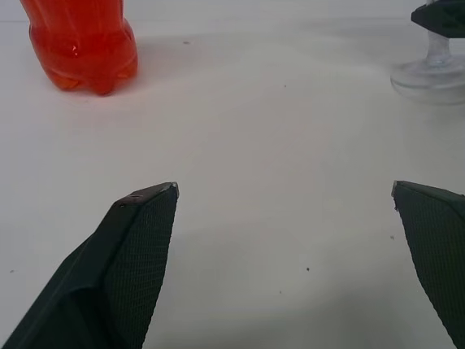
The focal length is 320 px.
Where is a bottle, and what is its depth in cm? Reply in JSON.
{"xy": [80, 32], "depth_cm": 18.1}
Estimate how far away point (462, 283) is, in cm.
7.0
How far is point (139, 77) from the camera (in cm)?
23.5
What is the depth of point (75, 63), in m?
0.190
